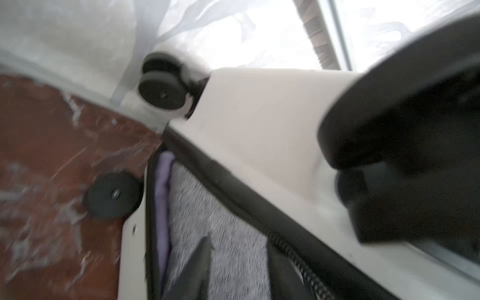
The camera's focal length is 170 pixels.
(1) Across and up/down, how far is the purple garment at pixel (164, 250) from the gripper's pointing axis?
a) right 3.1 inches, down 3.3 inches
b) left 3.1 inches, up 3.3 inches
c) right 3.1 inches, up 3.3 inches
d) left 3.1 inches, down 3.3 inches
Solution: d
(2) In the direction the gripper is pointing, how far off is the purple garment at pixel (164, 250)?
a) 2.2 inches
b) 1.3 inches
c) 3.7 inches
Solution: a
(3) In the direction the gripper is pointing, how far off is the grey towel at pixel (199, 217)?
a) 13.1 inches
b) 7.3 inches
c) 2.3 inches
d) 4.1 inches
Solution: d
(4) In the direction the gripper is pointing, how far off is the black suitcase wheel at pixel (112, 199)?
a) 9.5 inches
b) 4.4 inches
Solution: b
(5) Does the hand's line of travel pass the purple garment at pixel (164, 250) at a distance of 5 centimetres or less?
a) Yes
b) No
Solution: b
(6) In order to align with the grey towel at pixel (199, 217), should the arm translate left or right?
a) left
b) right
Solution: a
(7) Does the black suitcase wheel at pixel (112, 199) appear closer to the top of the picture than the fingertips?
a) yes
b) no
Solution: a
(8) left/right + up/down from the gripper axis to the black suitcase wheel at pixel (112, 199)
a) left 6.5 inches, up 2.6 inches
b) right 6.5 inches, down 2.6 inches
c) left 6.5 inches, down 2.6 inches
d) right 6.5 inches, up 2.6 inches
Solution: c
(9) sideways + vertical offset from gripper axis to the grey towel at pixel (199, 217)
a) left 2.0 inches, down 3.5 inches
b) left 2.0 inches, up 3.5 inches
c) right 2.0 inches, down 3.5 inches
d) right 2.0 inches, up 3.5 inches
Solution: a
